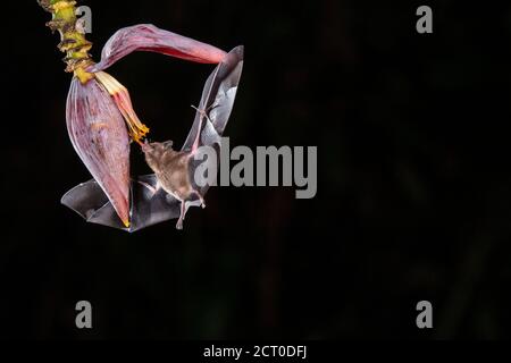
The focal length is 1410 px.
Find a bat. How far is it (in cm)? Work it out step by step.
Pixel: (170, 166)
Edges: (109, 225), (241, 45)
Span in the image = sqrt((241 - 109)**2 + (225 - 45)**2) = 223 px
Physical span ~ 17.5 cm
Distance from the camera = focal length * physical span / span in the image = 1410 * 17.5 / 223 = 110.7 cm
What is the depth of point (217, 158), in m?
1.10
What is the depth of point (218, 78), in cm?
108.0
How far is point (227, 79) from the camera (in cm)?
108.8
